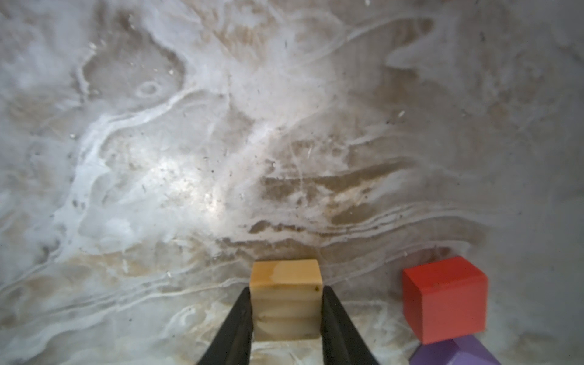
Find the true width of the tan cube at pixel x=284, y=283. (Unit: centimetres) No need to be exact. 3 cm
